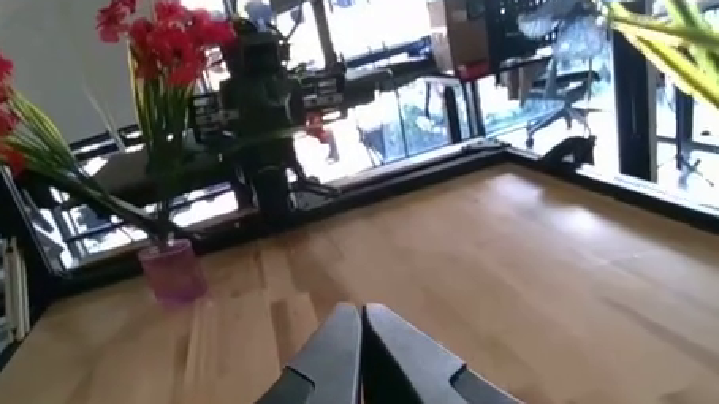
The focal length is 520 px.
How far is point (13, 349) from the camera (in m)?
0.63
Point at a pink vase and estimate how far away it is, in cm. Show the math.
Pixel: (171, 265)
Edge pixels: (164, 247), (185, 303)
Span in pixels = sqrt((185 - 164)^2 + (303 - 247)^2) = 60 px
Actual span: about 7.4 cm
Depth = focal length * actual span / span in pixels = 520 * 7.4 / 60 = 64.1 cm
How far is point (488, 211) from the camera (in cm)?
65.0
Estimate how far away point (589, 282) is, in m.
0.45
